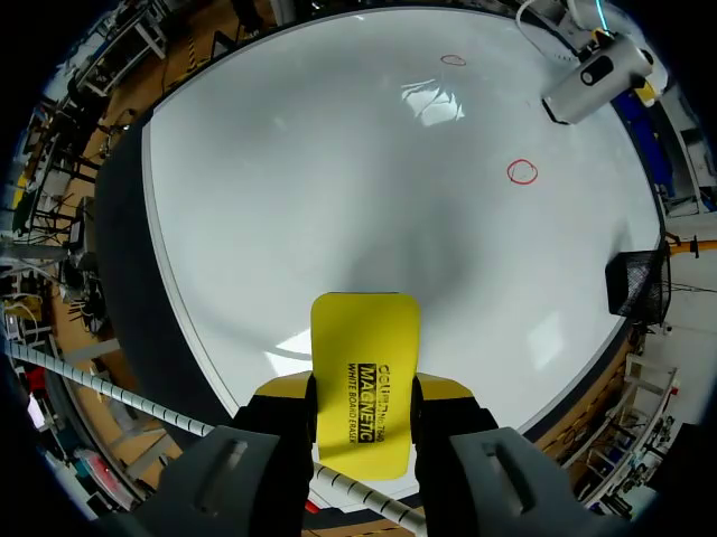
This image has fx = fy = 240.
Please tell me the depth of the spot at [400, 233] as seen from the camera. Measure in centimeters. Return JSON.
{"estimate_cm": 18}
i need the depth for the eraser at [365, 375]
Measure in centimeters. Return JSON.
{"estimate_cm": 10}
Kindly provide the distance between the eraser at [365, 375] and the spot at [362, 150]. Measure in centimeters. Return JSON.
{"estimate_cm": 17}
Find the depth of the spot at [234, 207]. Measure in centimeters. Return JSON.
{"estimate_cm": 17}
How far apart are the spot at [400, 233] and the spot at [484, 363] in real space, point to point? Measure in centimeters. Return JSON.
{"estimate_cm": 14}
